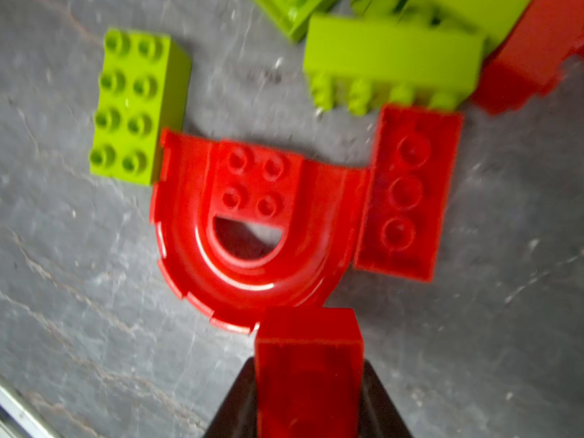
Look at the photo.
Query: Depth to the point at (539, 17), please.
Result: about 3.4 inches
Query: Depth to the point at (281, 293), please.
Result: about 5.1 inches
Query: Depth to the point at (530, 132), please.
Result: about 4.6 inches
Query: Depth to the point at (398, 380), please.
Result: about 5.2 inches
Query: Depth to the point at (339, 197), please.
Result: about 4.8 inches
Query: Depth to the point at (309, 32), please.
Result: about 4.0 inches
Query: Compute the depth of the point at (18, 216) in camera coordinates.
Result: about 6.5 inches
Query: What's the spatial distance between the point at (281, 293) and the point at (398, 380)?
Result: about 2.8 inches
